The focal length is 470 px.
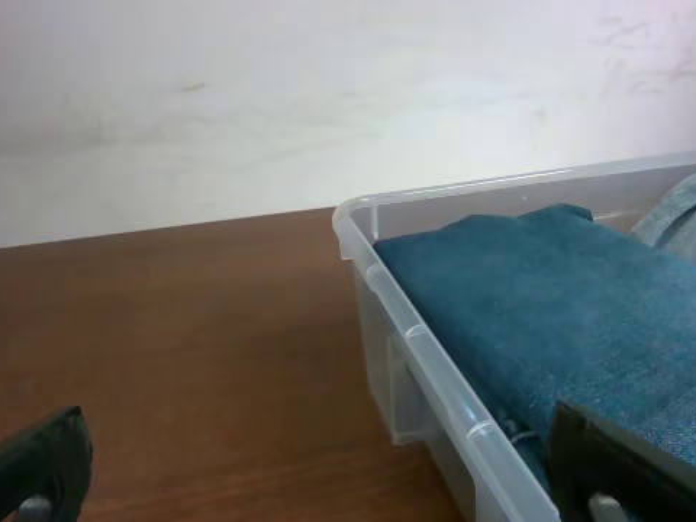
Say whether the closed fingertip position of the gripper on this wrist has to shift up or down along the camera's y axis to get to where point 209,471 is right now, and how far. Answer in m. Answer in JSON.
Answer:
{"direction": "down", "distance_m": 0.099}

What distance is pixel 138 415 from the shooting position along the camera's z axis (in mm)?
331

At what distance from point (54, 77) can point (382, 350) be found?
0.481 m

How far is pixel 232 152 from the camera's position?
1.914 feet

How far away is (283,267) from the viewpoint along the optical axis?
51.2 centimetres

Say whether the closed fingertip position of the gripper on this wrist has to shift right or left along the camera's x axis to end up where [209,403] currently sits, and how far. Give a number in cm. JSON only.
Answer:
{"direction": "left", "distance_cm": 9.6}

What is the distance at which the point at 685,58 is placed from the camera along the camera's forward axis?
65.7 centimetres

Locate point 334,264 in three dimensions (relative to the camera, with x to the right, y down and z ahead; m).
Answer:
(-0.016, 0.004, 0.511)

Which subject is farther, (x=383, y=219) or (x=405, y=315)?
(x=383, y=219)

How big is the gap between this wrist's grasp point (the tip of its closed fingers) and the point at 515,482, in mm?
70

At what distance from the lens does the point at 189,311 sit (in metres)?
0.445

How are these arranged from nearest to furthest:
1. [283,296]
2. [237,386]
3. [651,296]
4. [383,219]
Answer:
1. [651,296]
2. [383,219]
3. [237,386]
4. [283,296]

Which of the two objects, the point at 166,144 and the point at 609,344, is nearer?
the point at 609,344

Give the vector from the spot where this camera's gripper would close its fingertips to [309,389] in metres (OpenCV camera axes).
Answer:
(-0.023, 0.062, 0.256)

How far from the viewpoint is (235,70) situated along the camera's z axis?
0.541m

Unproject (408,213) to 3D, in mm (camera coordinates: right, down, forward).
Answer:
(42, -33, 333)

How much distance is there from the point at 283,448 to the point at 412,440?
0.084 meters

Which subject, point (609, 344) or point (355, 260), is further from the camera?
point (355, 260)

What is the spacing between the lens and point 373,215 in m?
0.325

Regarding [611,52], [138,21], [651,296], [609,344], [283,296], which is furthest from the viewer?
[611,52]

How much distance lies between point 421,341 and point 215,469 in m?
0.184

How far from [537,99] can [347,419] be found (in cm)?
51.7

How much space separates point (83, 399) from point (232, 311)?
146mm

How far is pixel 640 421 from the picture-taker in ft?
0.533

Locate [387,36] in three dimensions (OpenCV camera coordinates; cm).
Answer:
(4.7, -26.6, 56.1)

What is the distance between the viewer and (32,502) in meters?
0.075

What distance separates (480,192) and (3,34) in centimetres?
51.4
